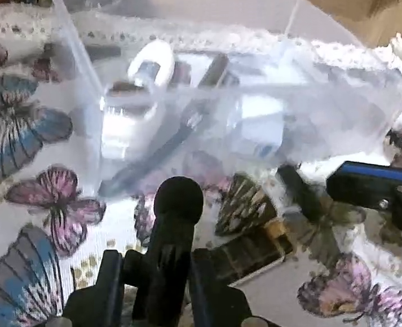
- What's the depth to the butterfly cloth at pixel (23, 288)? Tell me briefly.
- Somewhere near 133 millimeters.
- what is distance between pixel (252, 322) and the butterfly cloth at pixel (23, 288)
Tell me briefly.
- About 108 millimeters, straight-line.
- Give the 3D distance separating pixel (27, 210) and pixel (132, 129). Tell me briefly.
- About 72 millimeters apart.
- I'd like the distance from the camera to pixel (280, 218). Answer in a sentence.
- I'd estimate 209 millimeters.
